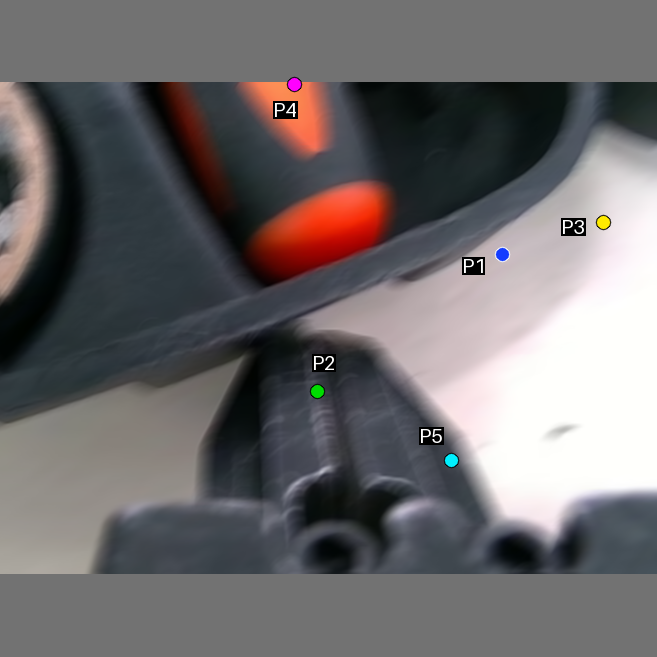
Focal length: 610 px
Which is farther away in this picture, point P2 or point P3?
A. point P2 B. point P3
B
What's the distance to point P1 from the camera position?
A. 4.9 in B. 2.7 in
A
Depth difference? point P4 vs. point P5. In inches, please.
0.8 in
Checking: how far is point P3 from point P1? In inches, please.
0.9 in
